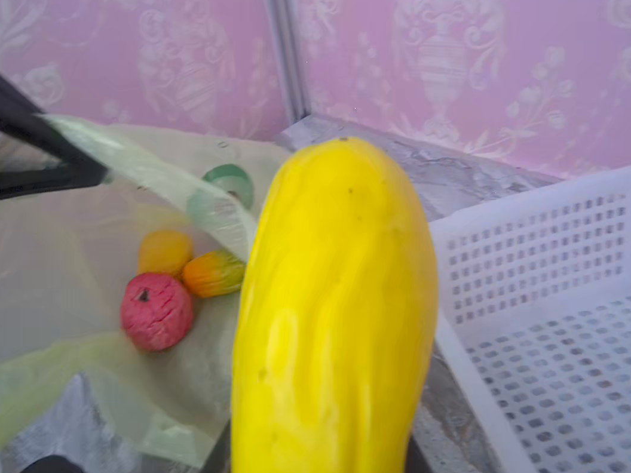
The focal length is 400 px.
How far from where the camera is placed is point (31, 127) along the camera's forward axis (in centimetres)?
17.8

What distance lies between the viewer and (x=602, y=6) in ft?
1.35

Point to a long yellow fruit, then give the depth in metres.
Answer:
[332,346], 0.068 metres

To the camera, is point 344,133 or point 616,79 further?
point 344,133

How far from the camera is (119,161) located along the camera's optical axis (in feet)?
0.62

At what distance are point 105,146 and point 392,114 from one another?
576mm

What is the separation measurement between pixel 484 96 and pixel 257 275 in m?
0.57

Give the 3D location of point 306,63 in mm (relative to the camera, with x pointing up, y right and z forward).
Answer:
(325, -18, 777)

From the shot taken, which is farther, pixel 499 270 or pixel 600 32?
pixel 600 32

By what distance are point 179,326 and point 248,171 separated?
231mm

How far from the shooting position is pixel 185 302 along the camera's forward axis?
40.9 cm

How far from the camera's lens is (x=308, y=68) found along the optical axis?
78.2cm

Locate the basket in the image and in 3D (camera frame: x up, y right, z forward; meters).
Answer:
[543, 196], at (0.033, 0.191, 0.339)

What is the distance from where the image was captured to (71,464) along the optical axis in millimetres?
240

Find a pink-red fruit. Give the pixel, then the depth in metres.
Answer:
[156, 311], 0.389 metres

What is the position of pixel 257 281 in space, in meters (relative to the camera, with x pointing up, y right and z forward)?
(-0.008, -0.011, 0.077)

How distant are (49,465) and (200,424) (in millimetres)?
133

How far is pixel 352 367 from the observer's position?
0.223ft

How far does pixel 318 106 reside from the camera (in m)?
0.82

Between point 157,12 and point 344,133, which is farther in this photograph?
point 344,133
